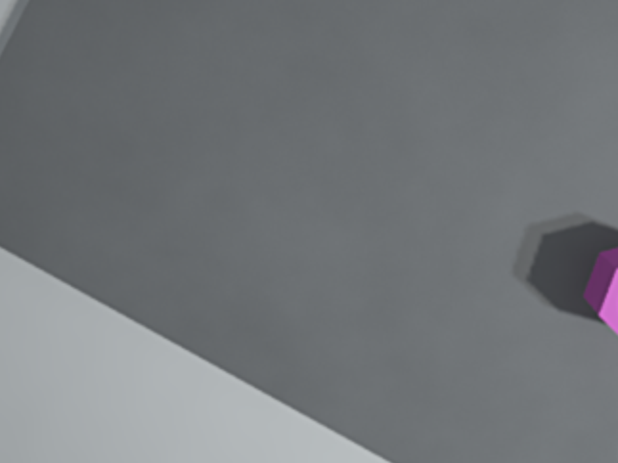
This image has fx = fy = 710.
In this picture, how far from the camera is point (471, 349)?
Answer:
28.0 centimetres.
In this picture, how far from the camera is point (56, 347)?
Answer:
28.7 centimetres.
In this picture, how far from the camera is point (66, 100)?
Answer:
25.2 centimetres.
In this picture, how far from the camera is point (569, 387)?
Answer:
28.5 centimetres.
